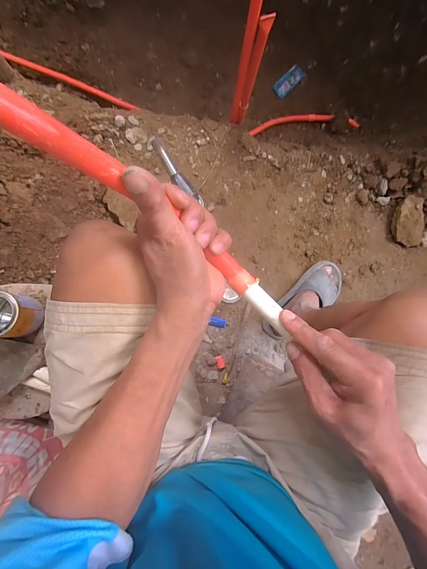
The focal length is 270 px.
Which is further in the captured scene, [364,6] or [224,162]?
[364,6]

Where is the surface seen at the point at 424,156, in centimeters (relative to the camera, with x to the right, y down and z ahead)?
(65.5, -39.9, 84.7)

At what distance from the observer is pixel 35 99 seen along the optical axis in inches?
30.21

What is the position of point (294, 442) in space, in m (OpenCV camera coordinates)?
(0.107, 0.210, 0.362)

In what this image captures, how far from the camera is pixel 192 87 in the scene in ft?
3.376

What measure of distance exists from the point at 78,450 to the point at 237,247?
2.069ft

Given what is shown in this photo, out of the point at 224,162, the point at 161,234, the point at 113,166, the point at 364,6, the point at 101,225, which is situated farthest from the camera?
the point at 364,6

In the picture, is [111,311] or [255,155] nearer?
[111,311]

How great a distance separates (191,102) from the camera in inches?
40.68

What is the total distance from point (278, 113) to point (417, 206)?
1.986ft

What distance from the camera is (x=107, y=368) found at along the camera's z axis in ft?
0.859

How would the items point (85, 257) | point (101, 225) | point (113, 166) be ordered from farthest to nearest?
point (101, 225), point (85, 257), point (113, 166)

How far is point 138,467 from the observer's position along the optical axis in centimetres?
24.5

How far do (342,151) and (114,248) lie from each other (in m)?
0.930

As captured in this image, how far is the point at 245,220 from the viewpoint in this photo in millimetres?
799

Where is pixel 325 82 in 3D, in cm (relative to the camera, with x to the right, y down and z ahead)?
(42.4, -76.3, 102.7)

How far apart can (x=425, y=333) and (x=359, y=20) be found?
116.4cm

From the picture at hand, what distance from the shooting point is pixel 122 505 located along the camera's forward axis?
0.792 ft

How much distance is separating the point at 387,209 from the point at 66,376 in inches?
38.54

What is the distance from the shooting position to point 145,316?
266 millimetres

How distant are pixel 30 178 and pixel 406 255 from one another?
43.02 inches

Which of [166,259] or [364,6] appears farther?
[364,6]

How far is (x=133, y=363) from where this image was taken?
0.248 meters
